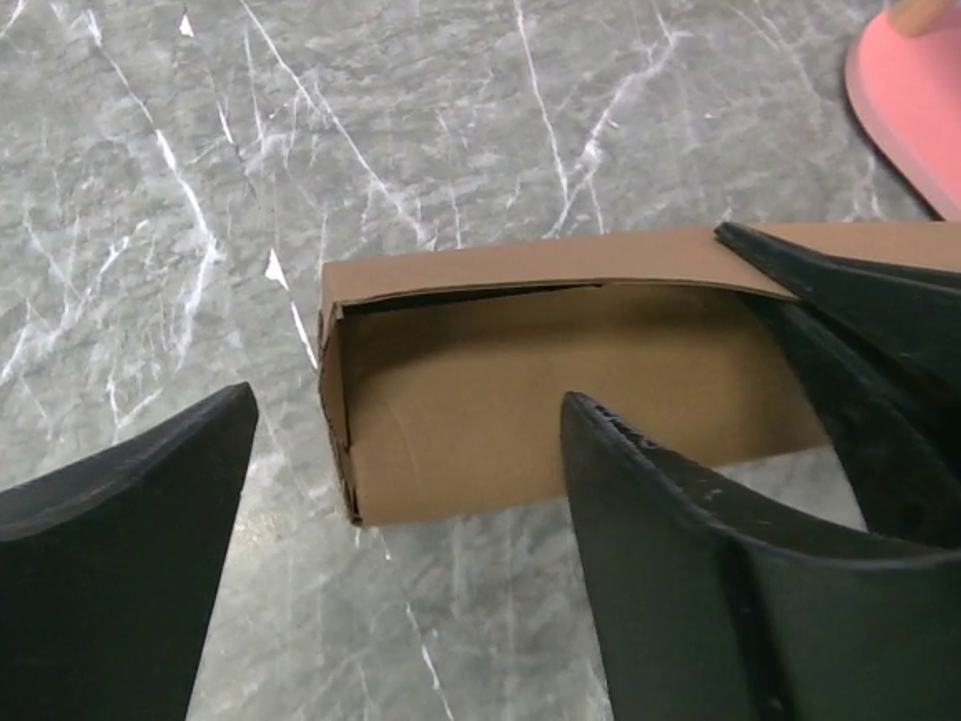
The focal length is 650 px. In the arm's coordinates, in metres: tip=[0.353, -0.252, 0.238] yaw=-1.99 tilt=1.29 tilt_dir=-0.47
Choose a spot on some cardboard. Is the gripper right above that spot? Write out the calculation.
Cardboard: at (454, 351)
Spot straight below the gripper: (391, 439)
Gap right in the picture ≈ 0.017 m
Gap up in the picture ≈ 0.025 m
Picture right, in the arm's axes = (cos(yaw), sin(yaw)) = (cos(-1.99), sin(-1.99)) = (-0.407, -0.913)
Picture up, in the arm's axes = (-sin(yaw), cos(yaw)) = (0.913, -0.407)
Move = gap right * picture right + gap up * picture up = 0.017 * (-0.407, -0.913) + 0.025 * (0.913, -0.407) = (0.016, -0.026) m
New position = tip + move = (0.353, -0.252) + (0.016, -0.026) = (0.369, -0.278) m
Distance to move = sqrt(0.016^2 + (-0.026)^2) = 0.031 m
Lined up (within 0.02 m)? 0.031 >= 0.02, so no
